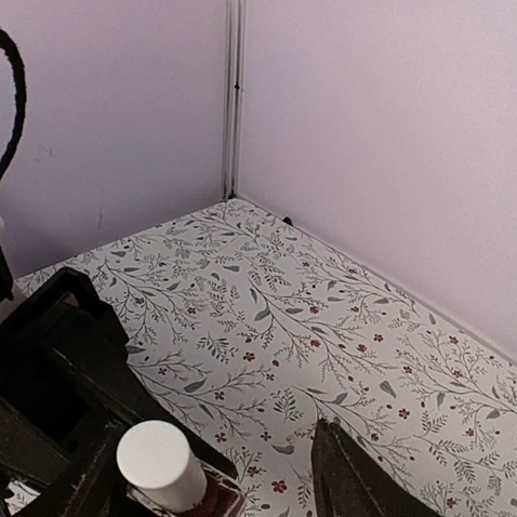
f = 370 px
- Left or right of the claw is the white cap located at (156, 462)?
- Left.
